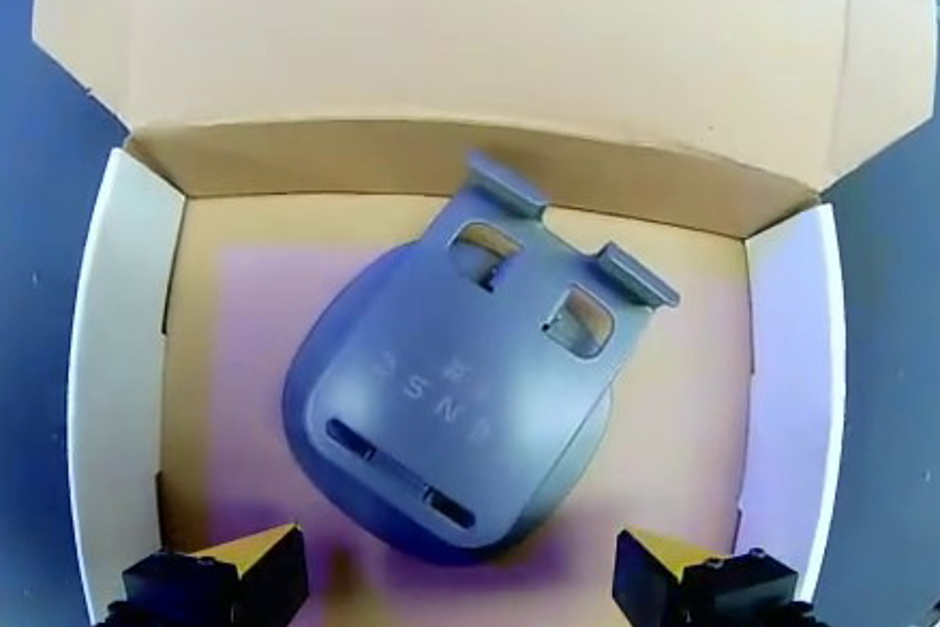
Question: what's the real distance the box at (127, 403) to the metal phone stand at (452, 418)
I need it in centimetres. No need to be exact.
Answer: 10

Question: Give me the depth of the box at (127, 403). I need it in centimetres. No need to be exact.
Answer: 11

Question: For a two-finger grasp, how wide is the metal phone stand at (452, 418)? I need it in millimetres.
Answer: 79

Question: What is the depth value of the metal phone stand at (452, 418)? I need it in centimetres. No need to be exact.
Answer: 10

